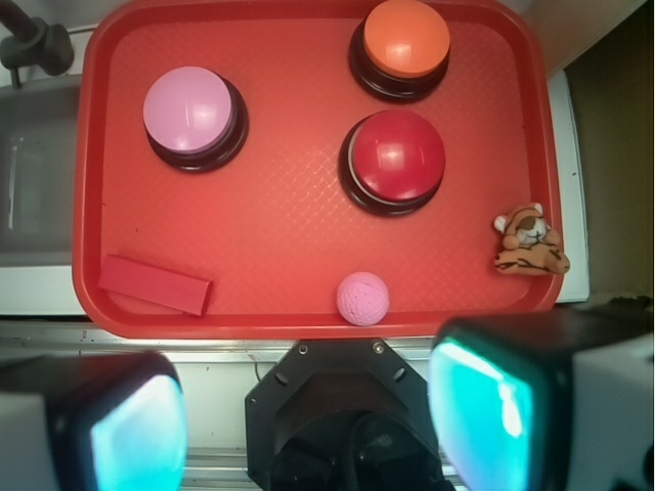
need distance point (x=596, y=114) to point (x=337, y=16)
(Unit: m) Measured point to point, point (x=596, y=114) and point (x=337, y=16) are 0.256 metres apart.
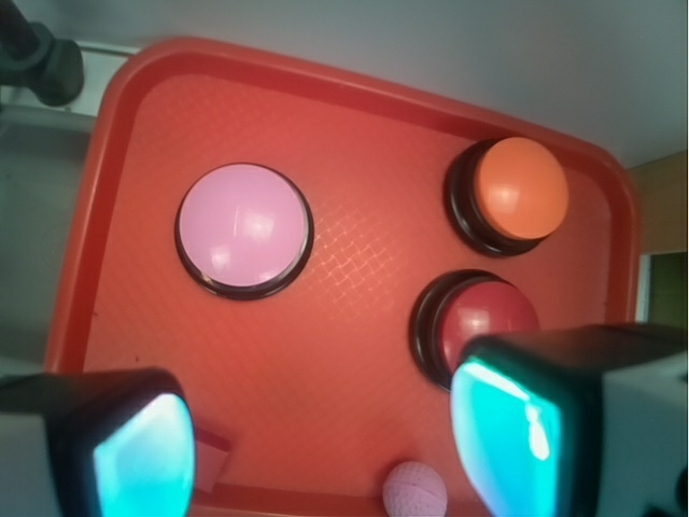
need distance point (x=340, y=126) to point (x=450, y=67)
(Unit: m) Measured point to point, point (x=340, y=126) and point (x=450, y=67) are 0.082 metres apart.
